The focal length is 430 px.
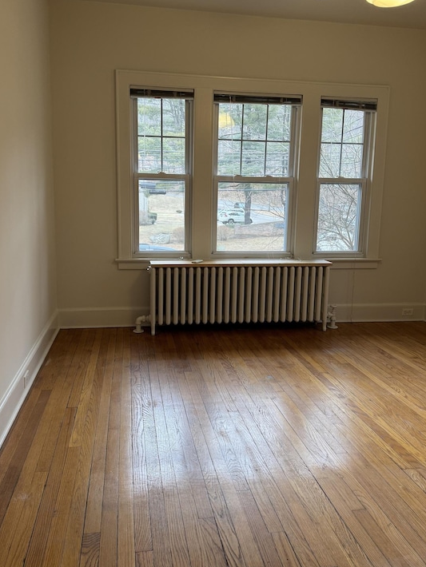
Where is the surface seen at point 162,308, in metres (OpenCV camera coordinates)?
(-0.47, 0.23, 4.05)

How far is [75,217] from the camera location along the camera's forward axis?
4006 millimetres

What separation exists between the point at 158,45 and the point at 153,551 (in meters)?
3.87

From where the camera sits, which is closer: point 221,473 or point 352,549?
point 352,549

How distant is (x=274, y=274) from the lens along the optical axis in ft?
13.8

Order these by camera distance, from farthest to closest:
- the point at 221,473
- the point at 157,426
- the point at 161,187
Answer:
the point at 161,187, the point at 157,426, the point at 221,473

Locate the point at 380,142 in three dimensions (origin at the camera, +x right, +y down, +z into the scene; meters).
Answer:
(1.71, -1.44, 4.38)

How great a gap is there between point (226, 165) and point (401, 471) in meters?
3.05

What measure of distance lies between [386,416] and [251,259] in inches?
84.6

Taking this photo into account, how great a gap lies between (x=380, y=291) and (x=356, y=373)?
1678mm

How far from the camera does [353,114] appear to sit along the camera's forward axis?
4.38 metres

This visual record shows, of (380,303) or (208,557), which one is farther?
(380,303)

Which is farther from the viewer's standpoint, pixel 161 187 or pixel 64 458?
pixel 161 187

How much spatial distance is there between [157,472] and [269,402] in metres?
0.97

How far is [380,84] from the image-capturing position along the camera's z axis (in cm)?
428

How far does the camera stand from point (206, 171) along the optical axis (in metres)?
4.15

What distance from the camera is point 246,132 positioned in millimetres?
4218

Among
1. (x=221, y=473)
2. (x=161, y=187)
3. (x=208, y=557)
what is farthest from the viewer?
(x=161, y=187)

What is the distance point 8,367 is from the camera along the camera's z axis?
2468mm

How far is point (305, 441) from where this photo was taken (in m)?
2.37

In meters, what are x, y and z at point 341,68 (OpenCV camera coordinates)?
(1.27, -2.13, 4.20)

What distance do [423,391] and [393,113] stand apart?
284 cm

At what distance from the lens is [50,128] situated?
3753 mm
